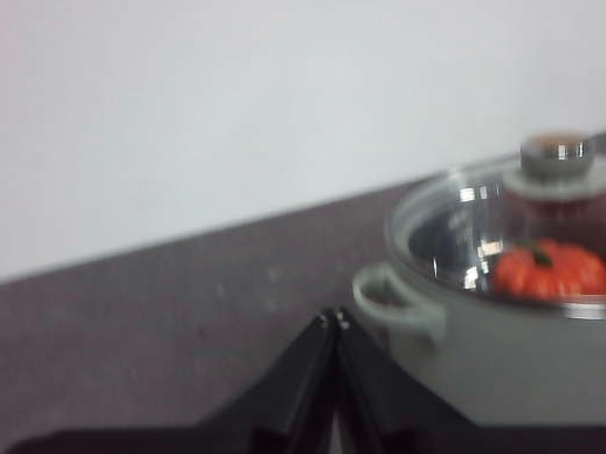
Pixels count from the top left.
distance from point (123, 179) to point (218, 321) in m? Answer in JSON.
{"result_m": 0.300}
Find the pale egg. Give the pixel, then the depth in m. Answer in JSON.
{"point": null, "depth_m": null}
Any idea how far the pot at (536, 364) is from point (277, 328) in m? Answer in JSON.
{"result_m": 0.309}
